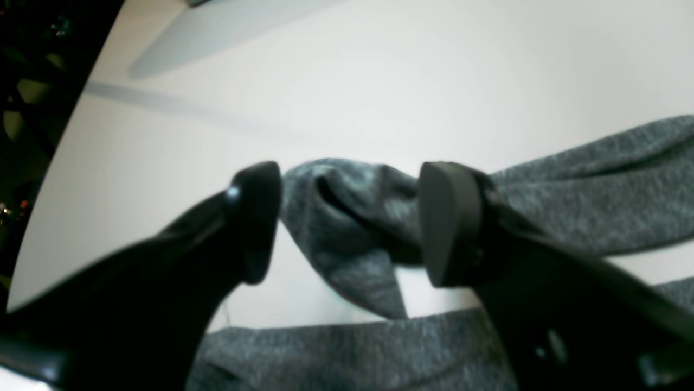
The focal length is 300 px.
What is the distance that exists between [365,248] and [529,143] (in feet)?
0.382

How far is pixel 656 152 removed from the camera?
0.483 ft

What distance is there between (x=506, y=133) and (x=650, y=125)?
6.8cm

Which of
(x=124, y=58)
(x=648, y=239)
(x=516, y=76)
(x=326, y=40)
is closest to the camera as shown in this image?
(x=648, y=239)

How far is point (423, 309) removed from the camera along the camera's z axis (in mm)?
150

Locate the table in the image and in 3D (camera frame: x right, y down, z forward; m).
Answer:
(380, 81), at (0.022, -0.095, 0.240)

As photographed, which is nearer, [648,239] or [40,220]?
[648,239]

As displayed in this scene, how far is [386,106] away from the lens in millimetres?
226

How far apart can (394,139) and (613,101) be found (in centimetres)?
12.9

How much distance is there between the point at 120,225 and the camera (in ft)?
0.876

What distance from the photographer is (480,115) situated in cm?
19.5

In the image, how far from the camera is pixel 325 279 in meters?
0.176

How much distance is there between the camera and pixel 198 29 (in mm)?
387

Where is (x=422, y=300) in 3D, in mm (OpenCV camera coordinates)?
(36, 53, 153)

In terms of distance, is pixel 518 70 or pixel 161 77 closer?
pixel 518 70

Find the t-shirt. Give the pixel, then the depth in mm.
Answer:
(596,179), 151 mm

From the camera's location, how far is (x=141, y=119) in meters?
0.328

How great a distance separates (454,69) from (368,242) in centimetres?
14.8

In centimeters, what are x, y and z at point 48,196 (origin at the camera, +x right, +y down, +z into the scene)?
(-33.7, -0.2, 32.0)
